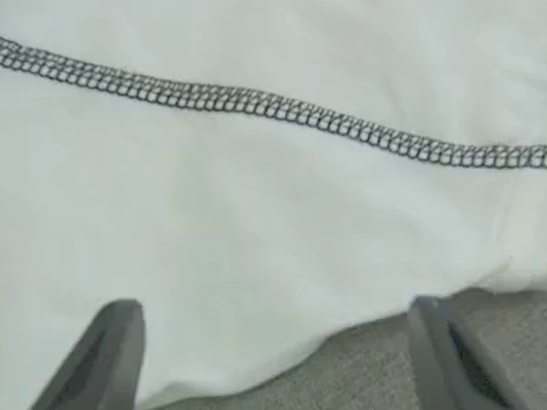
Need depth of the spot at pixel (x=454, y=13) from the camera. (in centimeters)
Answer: 19.2
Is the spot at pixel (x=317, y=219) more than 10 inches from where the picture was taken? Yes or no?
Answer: no
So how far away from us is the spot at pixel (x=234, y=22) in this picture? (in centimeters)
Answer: 18.3
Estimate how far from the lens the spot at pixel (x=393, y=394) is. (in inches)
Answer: 5.8
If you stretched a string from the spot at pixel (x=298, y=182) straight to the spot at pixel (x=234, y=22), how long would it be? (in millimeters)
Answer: 49
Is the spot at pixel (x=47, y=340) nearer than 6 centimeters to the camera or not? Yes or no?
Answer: no
